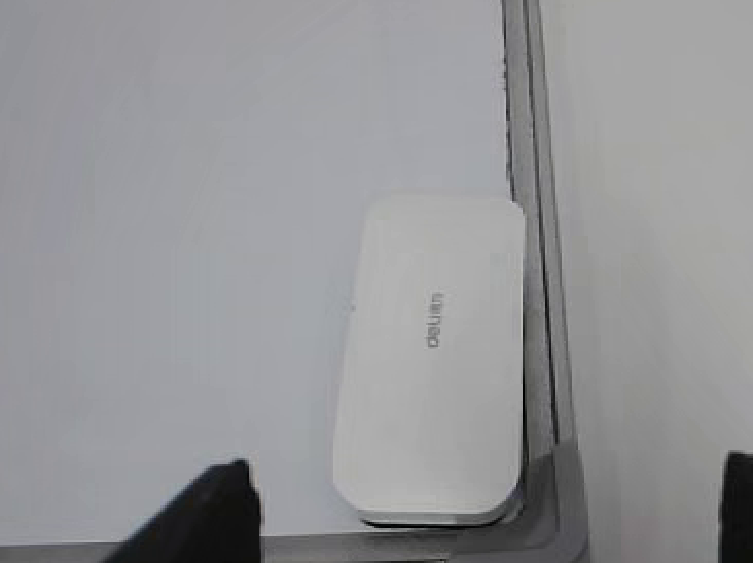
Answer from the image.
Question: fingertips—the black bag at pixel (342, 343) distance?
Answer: not visible

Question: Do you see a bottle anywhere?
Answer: no

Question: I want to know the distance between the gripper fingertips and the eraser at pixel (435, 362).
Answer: 0.233 m

